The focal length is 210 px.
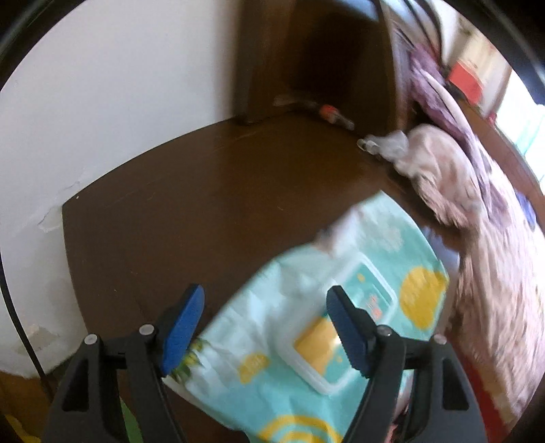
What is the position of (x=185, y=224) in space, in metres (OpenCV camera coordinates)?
(-0.075, -0.007, 0.187)

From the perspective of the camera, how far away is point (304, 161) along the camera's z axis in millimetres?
260

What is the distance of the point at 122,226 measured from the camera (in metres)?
0.177

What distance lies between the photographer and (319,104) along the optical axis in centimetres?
33.5

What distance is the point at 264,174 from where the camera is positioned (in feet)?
0.773

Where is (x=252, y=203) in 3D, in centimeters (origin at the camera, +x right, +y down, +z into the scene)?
(-1.3, -2.9, 21.0)

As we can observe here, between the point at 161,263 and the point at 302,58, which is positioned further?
the point at 302,58

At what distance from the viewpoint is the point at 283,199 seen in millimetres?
217

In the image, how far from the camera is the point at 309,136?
300mm

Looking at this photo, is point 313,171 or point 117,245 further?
point 313,171

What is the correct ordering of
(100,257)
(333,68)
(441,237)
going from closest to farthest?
(100,257)
(441,237)
(333,68)

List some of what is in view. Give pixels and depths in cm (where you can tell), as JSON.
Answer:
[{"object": "small clear bag", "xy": [388, 145]}, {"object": "bed", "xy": [477, 211]}, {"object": "teal wipes pack", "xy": [307, 327]}, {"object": "dark wooden counter", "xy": [177, 211], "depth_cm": 19.4}]

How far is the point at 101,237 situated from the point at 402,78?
49.3 cm

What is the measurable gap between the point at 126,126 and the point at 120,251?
0.158 meters

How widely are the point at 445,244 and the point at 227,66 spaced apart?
1.309 ft

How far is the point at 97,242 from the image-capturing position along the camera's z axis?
0.163m

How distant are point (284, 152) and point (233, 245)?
15.4cm

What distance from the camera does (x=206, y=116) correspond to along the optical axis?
10.70 inches
